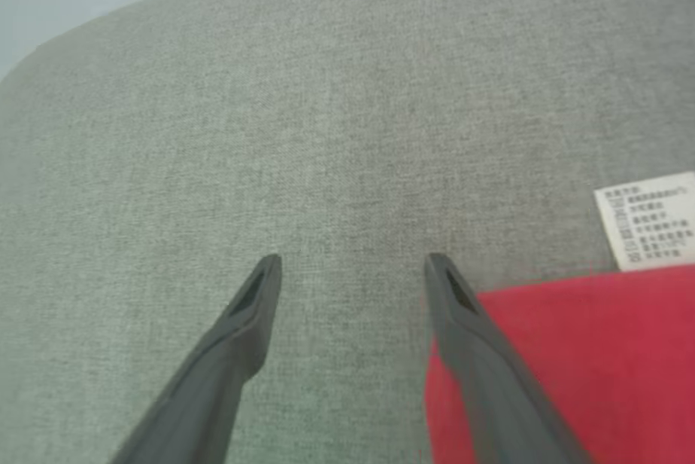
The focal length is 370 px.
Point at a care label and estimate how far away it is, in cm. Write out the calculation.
Position in the image: (657, 219)
Edge pixels: (649, 178), (666, 266)
Size in pixels = √((666 − 649)² + (266 − 178)²) = 90 px
Actual size ≈ 2.5 cm
Distance = focal length × actual size / size in pixels = 370 × 2.5 / 90 = 10.3 cm
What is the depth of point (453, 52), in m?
0.13
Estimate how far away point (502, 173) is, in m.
0.11
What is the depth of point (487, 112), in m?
0.12
